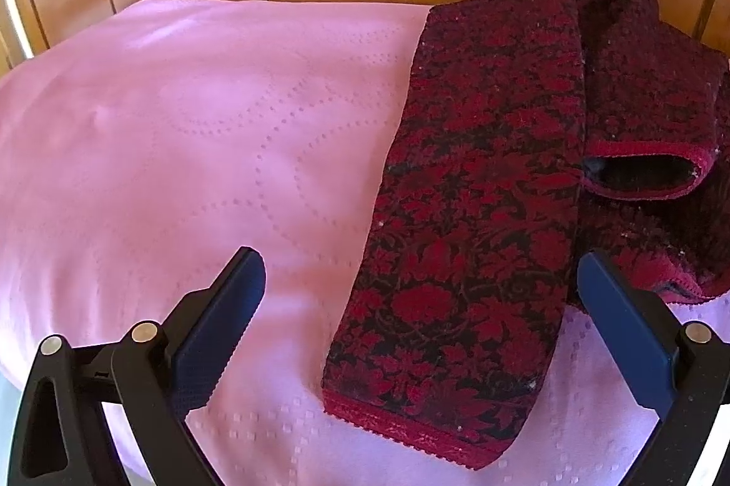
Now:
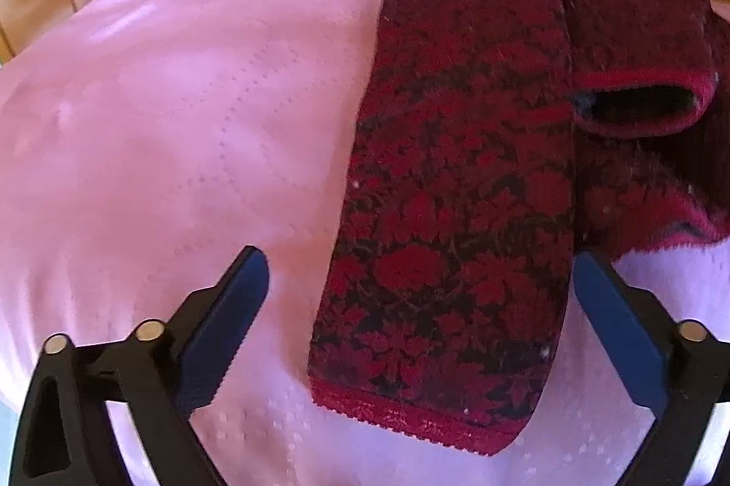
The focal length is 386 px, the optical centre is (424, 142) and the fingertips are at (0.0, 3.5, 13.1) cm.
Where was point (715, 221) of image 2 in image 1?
[703, 282]
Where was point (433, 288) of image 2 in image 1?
[442, 322]
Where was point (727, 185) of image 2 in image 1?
[717, 251]
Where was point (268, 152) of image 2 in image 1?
[301, 184]
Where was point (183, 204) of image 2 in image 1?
[216, 222]
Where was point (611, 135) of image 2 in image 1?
[615, 198]
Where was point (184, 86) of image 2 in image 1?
[222, 108]
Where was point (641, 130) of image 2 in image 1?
[643, 194]
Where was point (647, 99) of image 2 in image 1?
[651, 166]
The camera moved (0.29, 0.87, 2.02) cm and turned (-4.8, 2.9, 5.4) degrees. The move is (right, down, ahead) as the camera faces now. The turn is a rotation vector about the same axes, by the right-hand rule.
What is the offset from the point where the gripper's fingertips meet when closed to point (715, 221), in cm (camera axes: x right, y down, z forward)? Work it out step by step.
Match in image 1: (703, 282)
Lens distortion: too large to triangulate
Estimated depth ≈ 14.4 cm
Right of the camera ≈ 14.1 cm
Down from the camera ≈ 3.8 cm
From the fingertips = (right, down, depth) - fingertips = (14.1, 3.8, 14.4) - (0.0, 3.5, 13.1) = (14.1, 0.3, 1.3) cm
Would closing now pinch that exact spot? no
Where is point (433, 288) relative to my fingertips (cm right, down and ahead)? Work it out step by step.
Match in image 1: (442, 322)
Lens distortion: small
Without the rotation = (442, 322) rotated by (4.8, -2.9, -5.4) degrees = (437, 282)
Disparity in y = 282 - 288 = -6 px, too small to triangulate
Estimated depth ≈ 12.8 cm
Right of the camera ≈ 0.3 cm
Down from the camera ≈ 5.1 cm
From the fingertips = (right, down, depth) - fingertips = (0.3, 5.1, 12.8) - (0.0, 3.5, 13.1) = (0.3, 1.6, -0.3) cm
Would closing now pinch that exact spot? maybe
